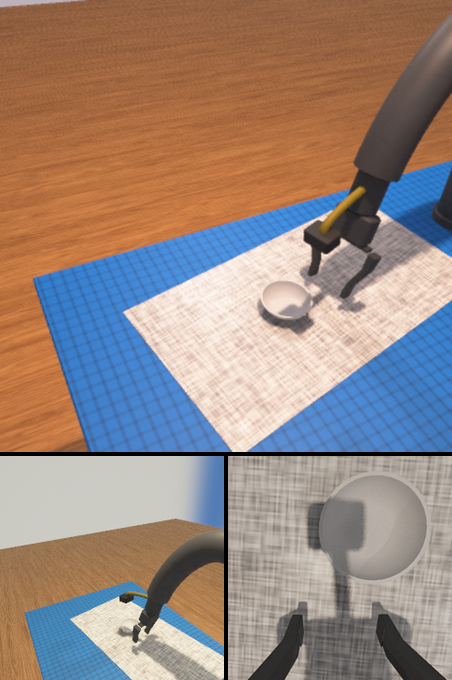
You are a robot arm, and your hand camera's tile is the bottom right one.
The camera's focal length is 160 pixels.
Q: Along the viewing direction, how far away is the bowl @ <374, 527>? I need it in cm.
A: 15.8cm
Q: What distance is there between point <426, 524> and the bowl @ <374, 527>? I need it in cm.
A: 4.1cm
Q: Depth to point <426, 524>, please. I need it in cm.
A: 14.0cm
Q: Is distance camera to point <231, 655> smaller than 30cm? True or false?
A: true
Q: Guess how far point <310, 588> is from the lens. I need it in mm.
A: 166mm
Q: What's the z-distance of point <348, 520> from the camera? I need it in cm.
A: 15.6cm
